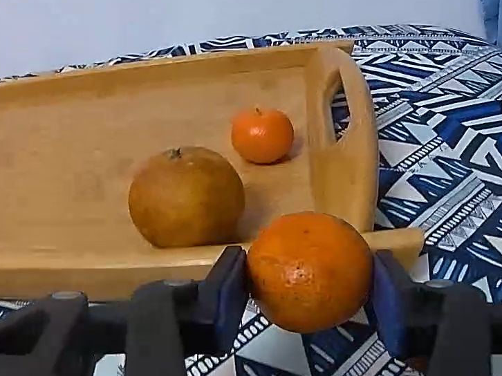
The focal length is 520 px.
> Should the wooden tray seen at x=30, y=200 go left or right if it is to be horizontally centred in this photo?
A: left
B: right
B
> With the orange seen at x=310, y=265 as reference, choose right or left: where is the wooden tray seen at x=30, y=200 in the image?
A: right
B: left
B
> Is the orange seen at x=310, y=265 more than 2 inches wide?
A: No
B: Yes
A
